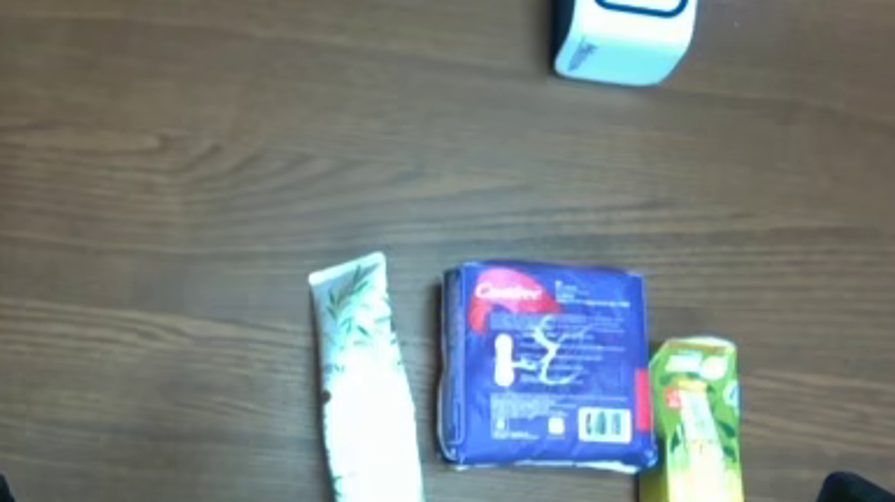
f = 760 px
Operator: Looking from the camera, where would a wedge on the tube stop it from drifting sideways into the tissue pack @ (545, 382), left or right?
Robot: Right.
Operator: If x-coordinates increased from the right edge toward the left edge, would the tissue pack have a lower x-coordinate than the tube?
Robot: Yes.
